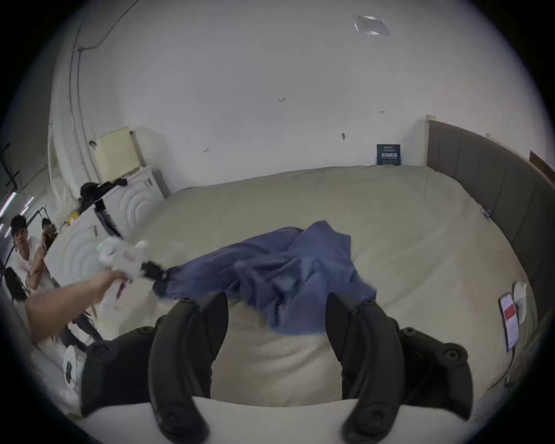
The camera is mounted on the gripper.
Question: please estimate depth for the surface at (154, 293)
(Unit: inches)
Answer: The depth is 15.8 inches.

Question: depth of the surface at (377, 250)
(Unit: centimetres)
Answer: About 37.6 centimetres from the camera.

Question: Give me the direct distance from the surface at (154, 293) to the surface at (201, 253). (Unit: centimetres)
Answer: Roughly 22.0 centimetres in a straight line.

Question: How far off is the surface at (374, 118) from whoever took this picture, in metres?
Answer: Estimated at 0.756 metres.

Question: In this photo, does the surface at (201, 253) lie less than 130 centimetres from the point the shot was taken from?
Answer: yes

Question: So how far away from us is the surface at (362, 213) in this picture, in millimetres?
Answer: That's 508 millimetres.

